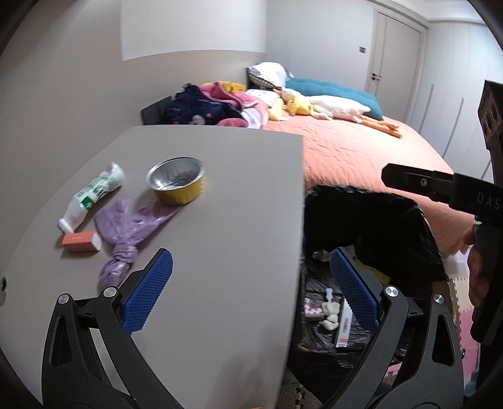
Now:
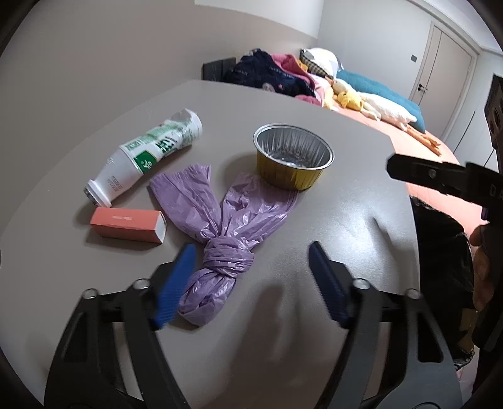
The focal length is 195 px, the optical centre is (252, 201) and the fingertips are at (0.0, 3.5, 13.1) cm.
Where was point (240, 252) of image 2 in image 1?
[126, 246]
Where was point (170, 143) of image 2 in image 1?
[101, 189]
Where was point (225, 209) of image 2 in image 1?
[129, 225]
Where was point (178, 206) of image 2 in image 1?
[106, 227]
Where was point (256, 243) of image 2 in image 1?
[138, 241]
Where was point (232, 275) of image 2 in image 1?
[122, 260]
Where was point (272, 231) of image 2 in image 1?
[149, 233]
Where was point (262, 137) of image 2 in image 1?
[156, 174]
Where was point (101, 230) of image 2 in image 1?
[68, 248]
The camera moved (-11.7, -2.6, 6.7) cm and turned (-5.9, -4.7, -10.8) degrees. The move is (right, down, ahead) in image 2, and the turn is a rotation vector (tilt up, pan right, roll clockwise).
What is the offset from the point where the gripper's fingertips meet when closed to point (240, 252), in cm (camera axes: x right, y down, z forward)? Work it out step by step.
Same point in image 1: (126, 246)
Lens distortion: too large to triangulate
Depth by eye ≈ 12.0 cm
Right of the camera = (x - centre x) · depth / focal length = (240 - 252) · 12.0 / 195 = -0.7 cm
Down from the camera = (y - centre y) · depth / focal length = (252 - 201) · 12.0 / 195 = 3.1 cm
Offset = (right, down, depth) - fingertips = (-0.7, 3.1, 12.0) - (0.0, 3.5, 13.1) = (-0.7, -0.4, -1.1) cm
Between the fingers? yes
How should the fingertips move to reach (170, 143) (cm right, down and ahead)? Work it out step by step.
Same point in image 1: (101, 189)
Lens distortion: too large to triangulate
Depth by eye ≈ 16.6 cm
Right of the camera ≈ -7.7 cm
Down from the camera ≈ -5.5 cm
Offset = (right, down, depth) - fingertips = (-7.7, -5.5, 16.6) - (0.0, 3.5, 13.1) = (-7.7, -9.0, 3.5) cm
Between the fingers? no
